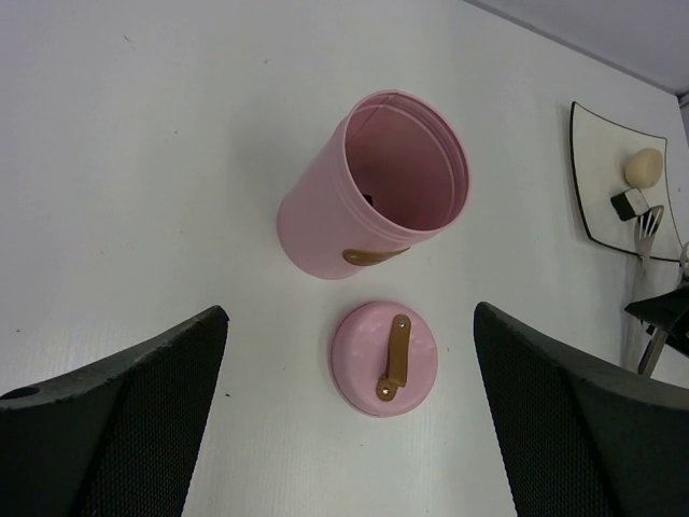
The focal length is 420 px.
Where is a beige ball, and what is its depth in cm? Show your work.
Pixel: (645, 167)
Edge pixels: (643, 149), (643, 189)
Size in the image = 189 - 149 = 40 px
Actual size: about 5.9 cm
Depth = focal length * actual size / size in the image = 420 * 5.9 / 40 = 62.0 cm
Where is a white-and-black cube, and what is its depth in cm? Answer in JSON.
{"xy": [630, 201], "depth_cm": 60.2}
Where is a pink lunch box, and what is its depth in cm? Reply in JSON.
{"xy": [366, 205], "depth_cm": 27.0}
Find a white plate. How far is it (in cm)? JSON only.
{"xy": [587, 183], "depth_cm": 60.7}
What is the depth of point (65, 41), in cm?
36.2
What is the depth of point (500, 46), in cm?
61.1
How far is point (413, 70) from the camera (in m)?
0.53
